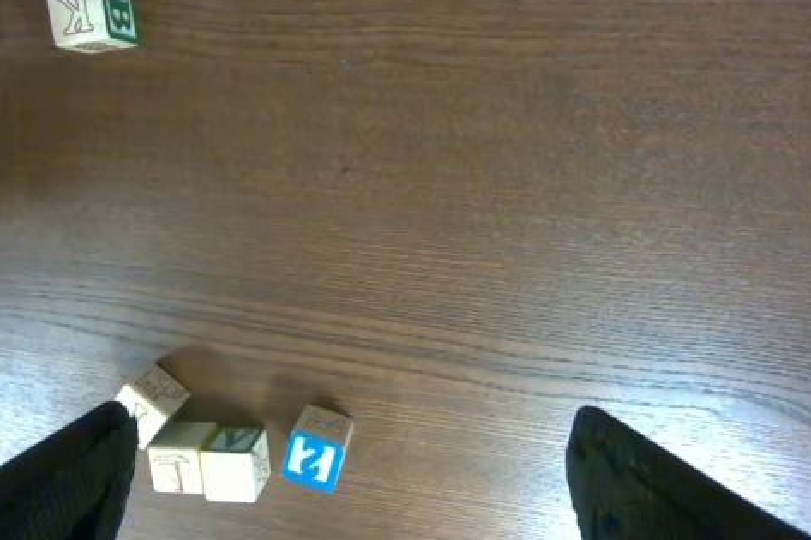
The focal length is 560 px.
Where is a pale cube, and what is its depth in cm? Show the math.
Position in the image: (179, 439)
Opposite edges: (182, 422), (182, 492)
Apparent size = 492 - 422 = 70 px
True size ≈ 3.8 cm
Distance = focal length * true size / apparent size = 560 * 3.8 / 70 = 30.4 cm
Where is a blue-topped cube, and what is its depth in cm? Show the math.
Position in the image: (312, 460)
Opposite edges: (305, 485), (329, 412)
Apparent size = sqrt((329 - 305)^2 + (485 - 412)^2) = 77 px
True size ≈ 4.0 cm
Distance = focal length * true size / apparent size = 560 * 4.0 / 77 = 29.1 cm
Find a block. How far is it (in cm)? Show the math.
Position in the image: (91, 11)
Opposite edges: (52, 22), (133, 8)
Apparent size = sqrt((133 - 52)^2 + (22 - 8)^2) = 82 px
True size ≈ 4.1 cm
Distance = focal length * true size / apparent size = 560 * 4.1 / 82 = 28.0 cm
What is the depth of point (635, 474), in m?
0.073
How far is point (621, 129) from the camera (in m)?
0.272
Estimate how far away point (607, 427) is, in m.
0.082
